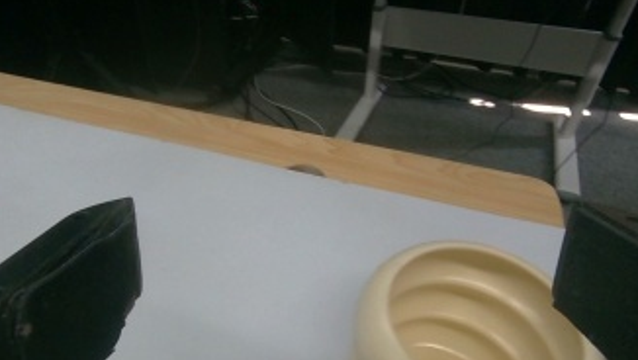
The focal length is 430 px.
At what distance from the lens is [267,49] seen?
203.1 cm

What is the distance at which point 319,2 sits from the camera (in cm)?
176.0

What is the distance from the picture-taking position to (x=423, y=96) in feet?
6.148

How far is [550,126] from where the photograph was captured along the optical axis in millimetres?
1707

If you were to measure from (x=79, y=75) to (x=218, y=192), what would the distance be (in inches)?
56.10

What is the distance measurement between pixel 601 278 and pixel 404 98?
6.065ft

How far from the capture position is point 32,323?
2.16 inches

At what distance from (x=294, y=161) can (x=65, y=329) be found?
404 mm

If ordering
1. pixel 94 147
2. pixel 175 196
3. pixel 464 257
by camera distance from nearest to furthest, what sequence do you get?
pixel 464 257, pixel 175 196, pixel 94 147

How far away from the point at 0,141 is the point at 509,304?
0.503 meters

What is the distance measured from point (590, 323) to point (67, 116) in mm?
587

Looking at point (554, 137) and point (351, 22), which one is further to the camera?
point (351, 22)

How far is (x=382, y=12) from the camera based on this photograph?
5.166ft

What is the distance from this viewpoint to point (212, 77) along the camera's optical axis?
172.4cm

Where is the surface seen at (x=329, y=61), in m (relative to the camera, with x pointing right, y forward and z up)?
(0.046, 1.895, 0.522)

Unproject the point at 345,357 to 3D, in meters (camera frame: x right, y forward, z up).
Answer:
(0.017, 0.268, -0.113)

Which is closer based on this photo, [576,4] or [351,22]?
[576,4]

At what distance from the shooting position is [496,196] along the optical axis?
42.6 centimetres

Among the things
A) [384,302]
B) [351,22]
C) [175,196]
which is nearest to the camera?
[384,302]

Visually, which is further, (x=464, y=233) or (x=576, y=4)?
(x=576, y=4)

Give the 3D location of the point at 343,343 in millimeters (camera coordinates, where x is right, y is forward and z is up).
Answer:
(16, 275, -107)

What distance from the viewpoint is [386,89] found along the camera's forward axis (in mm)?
1921
